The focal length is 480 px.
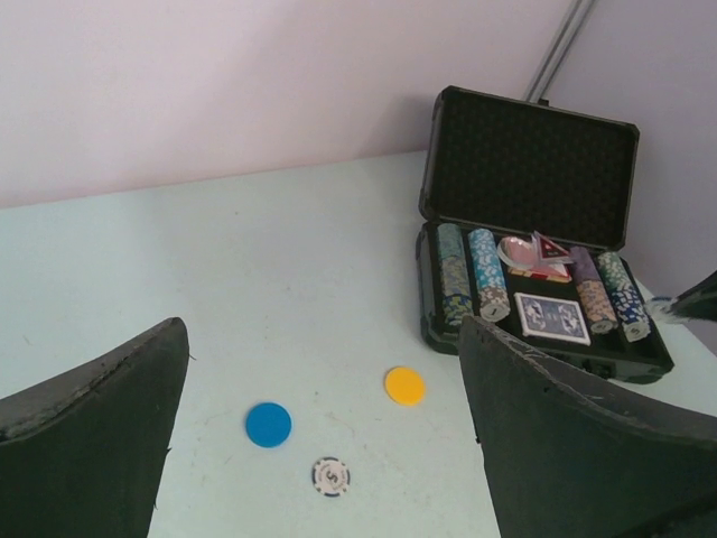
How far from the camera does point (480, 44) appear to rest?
0.827 metres

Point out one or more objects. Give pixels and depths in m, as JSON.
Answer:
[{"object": "blue card deck", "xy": [552, 315], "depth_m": 0.653}, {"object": "red triangle", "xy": [550, 254], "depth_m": 0.729}]

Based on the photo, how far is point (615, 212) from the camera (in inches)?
31.02

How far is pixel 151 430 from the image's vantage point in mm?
114

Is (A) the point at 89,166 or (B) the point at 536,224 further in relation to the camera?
(B) the point at 536,224

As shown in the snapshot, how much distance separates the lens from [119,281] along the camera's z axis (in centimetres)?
59.8

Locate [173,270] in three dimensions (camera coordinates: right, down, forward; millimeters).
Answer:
(-249, 2, 630)

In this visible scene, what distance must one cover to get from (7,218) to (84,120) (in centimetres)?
17.4

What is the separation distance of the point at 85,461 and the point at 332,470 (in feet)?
1.512

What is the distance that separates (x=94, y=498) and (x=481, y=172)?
73.2 centimetres

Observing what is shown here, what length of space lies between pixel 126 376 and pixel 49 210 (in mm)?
678

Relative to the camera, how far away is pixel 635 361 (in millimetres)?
639

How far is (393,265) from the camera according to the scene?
73.1cm

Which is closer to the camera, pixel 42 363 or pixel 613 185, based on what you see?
pixel 42 363

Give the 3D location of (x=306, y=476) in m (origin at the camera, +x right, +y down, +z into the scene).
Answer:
(-0.055, 0.217, 0.498)

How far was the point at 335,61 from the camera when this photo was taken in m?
0.719

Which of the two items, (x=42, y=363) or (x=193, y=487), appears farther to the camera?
(x=42, y=363)

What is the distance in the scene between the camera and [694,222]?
0.794 metres
